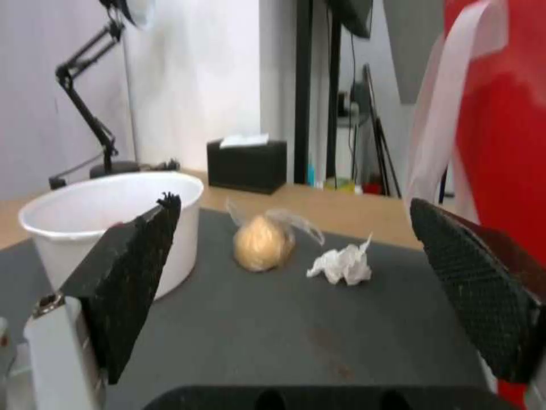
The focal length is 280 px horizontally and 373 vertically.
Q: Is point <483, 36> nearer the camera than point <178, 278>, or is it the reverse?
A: point <483, 36>
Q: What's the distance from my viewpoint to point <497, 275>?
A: approximately 0.077 m
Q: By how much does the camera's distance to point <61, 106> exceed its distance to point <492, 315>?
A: approximately 1.071 m
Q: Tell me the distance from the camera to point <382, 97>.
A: approximately 2.539 m
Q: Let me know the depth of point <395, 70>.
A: approximately 1.709 m
